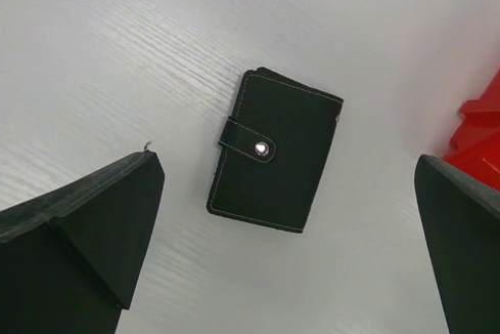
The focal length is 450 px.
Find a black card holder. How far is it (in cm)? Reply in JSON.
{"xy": [280, 125], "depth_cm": 32.2}
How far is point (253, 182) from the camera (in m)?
0.316
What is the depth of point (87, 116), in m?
0.300
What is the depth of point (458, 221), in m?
0.106
